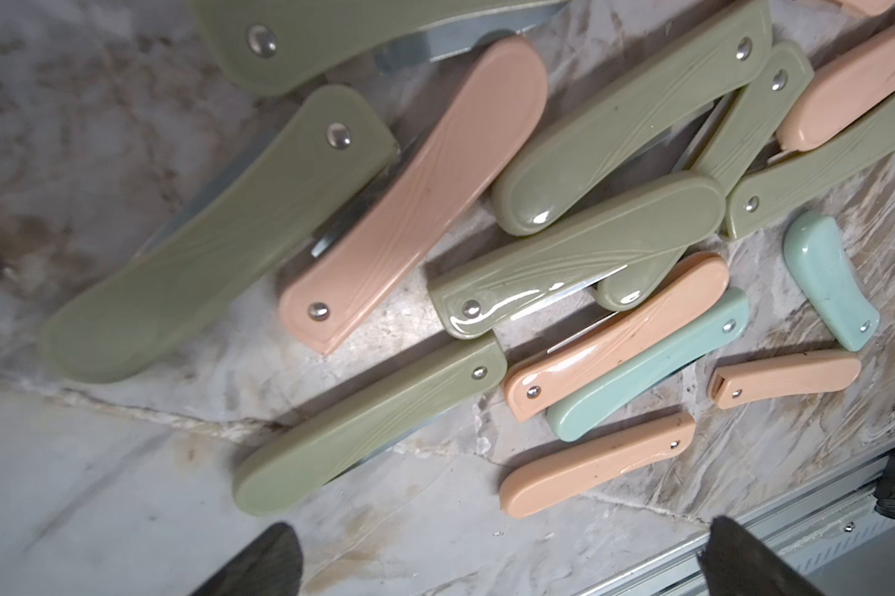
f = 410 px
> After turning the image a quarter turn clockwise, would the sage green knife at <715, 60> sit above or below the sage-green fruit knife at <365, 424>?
below
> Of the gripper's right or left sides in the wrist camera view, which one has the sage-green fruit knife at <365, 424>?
left
